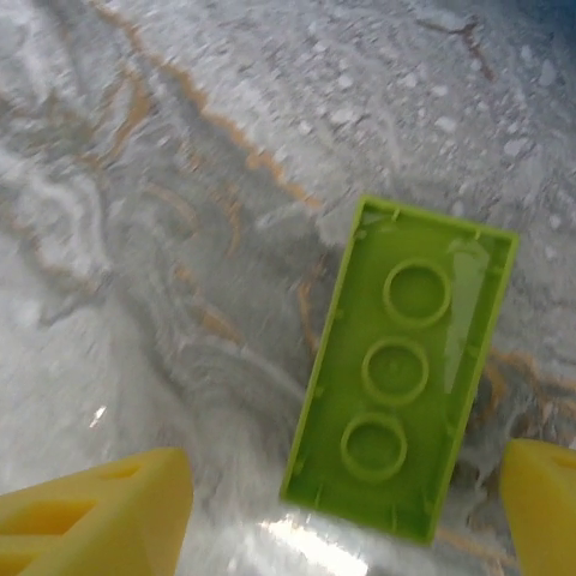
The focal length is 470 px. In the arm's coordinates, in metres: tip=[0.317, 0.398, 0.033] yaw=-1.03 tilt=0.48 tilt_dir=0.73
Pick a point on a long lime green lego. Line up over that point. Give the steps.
Long lime green lego: pixel (401, 366)
Spot straight below the gripper: (346, 463)
Offset right in the image ≈ 0.011 m
Offset up in the image ≈ 0.020 m
Image right, in the arm's axes = (cos(yaw), sin(yaw)) = (cos(-1.03), sin(-1.03)) = (0.515, -0.857)
Image up, in the arm's axes = (-sin(yaw), cos(yaw)) = (0.857, 0.515)
Move = offset right × image right + offset up × image up = 0.011 × (0.515, -0.857) + 0.020 × (0.857, 0.515) = (0.023, 0.001) m
Goal = tip + move = (0.317, 0.398) + (0.023, 0.001) = (0.340, 0.399) m
Distance to move = √(0.023² + 0.001²) = 0.023 m
Lined up before moving (within 0.02 m)? 0.023 ≥ 0.02, so no
